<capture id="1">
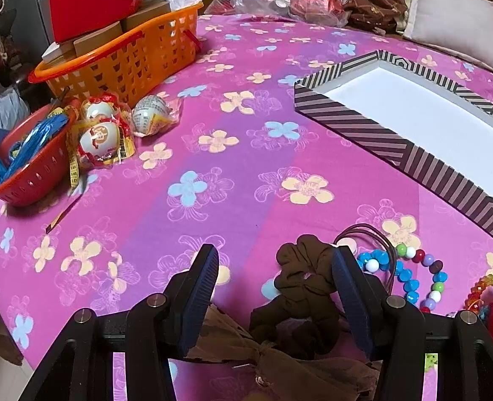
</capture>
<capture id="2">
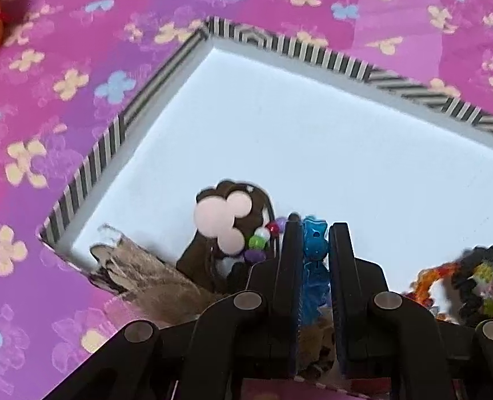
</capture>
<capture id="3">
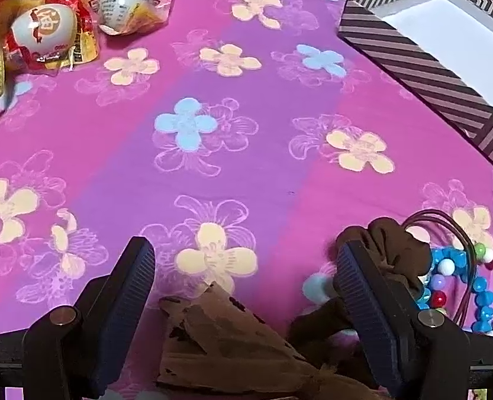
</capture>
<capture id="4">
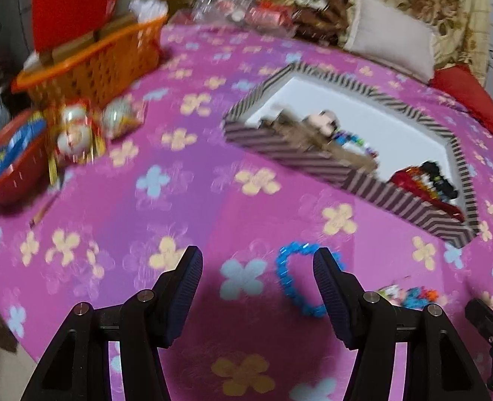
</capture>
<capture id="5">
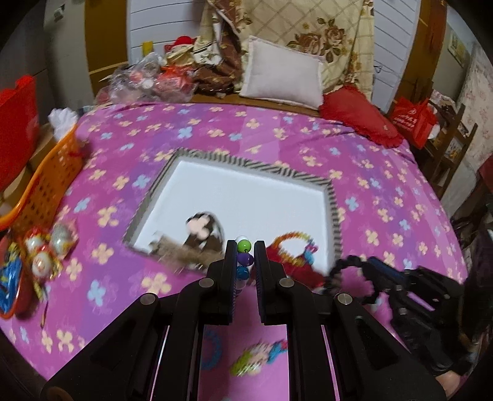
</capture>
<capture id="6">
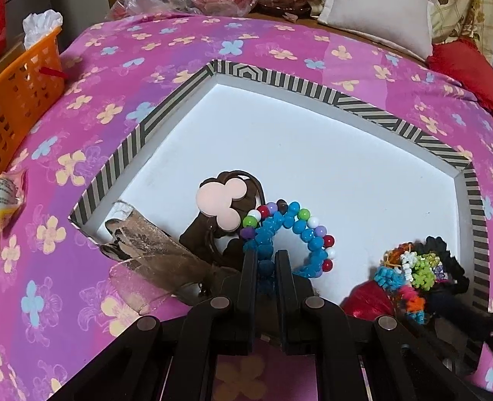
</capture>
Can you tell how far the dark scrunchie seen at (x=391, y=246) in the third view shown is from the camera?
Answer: 15.0 cm
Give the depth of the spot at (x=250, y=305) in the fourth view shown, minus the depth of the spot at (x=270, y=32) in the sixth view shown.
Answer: -23.1 cm
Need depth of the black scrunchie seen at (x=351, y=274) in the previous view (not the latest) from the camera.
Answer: 27.8 cm
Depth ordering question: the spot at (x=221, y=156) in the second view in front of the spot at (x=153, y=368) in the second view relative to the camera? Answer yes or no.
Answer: no
